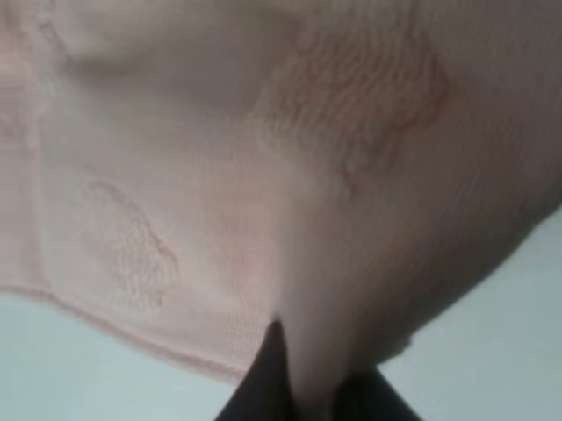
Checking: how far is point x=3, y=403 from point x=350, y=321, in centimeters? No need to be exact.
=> About 15cm, straight-line.
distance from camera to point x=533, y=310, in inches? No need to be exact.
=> Maybe 6in.
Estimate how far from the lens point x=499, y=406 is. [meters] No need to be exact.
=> Somewhere near 0.15m.
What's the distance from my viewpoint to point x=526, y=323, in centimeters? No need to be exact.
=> Approximately 14cm.
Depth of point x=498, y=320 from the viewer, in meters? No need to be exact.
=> It's 0.14m away.
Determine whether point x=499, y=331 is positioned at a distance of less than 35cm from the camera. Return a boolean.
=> true
